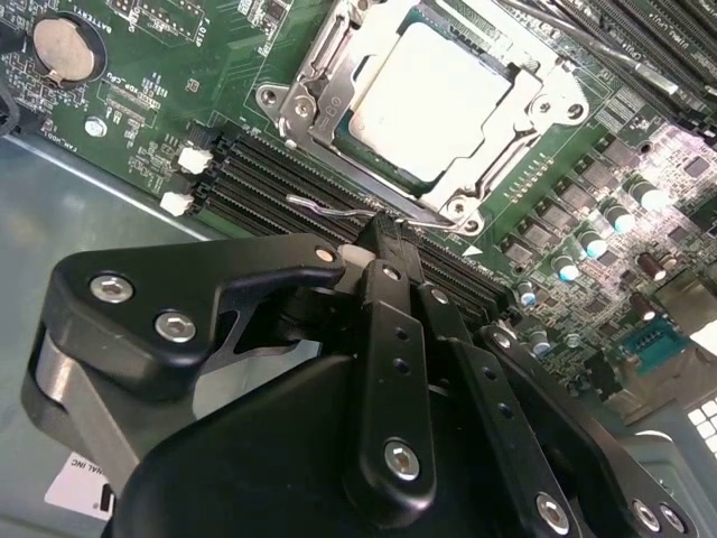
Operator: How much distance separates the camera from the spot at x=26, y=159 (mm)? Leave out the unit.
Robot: 164
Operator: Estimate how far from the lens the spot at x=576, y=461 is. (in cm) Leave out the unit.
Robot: 9.2
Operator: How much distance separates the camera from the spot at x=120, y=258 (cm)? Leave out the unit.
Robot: 7.7
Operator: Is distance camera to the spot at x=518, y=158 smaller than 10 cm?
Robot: No.
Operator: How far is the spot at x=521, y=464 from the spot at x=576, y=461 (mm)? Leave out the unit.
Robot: 30
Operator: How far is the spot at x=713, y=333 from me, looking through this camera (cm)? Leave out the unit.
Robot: 17.2
